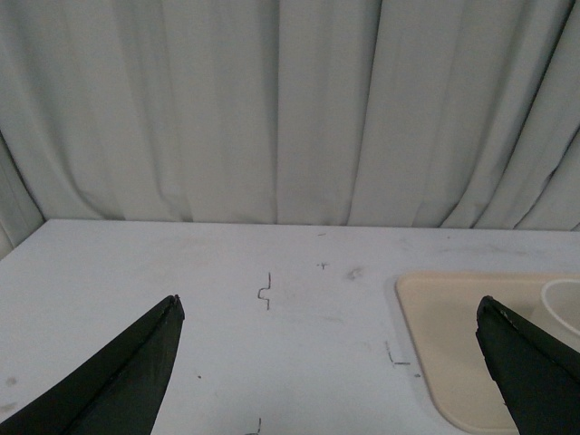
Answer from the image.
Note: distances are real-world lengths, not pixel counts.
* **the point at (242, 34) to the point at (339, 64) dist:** 12 centimetres
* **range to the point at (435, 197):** 58 centimetres
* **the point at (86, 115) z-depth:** 50 centimetres
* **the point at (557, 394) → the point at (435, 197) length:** 54 centimetres
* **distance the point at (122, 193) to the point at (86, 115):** 13 centimetres
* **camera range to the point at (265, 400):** 34 centimetres
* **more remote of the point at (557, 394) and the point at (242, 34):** the point at (242, 34)
